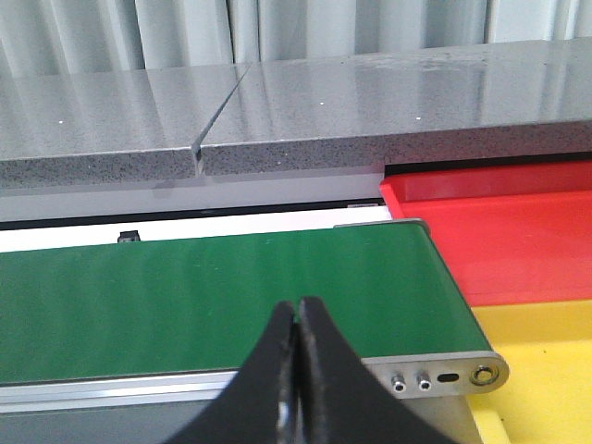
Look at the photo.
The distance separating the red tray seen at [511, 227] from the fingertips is 44 centimeters.
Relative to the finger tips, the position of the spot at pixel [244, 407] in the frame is lower.
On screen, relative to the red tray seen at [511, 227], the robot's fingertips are lower.
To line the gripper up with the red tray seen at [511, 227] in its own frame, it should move 23 centimeters to the right and 12 centimeters down.
